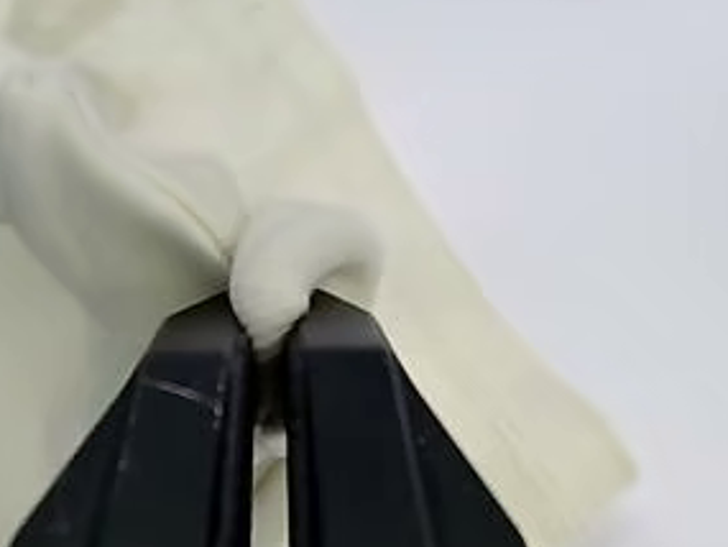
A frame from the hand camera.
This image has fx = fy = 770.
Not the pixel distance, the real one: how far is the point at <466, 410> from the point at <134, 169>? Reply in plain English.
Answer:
The segment joining the point at <466, 410> and the point at <134, 169> has a length of 11.5 centimetres.
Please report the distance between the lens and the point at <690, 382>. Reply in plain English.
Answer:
The depth of the point at <690, 382> is 19.4 centimetres.
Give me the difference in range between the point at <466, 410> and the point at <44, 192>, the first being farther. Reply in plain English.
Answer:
The offset in depth of the point at <466, 410> relative to the point at <44, 192> is 8.8 centimetres.
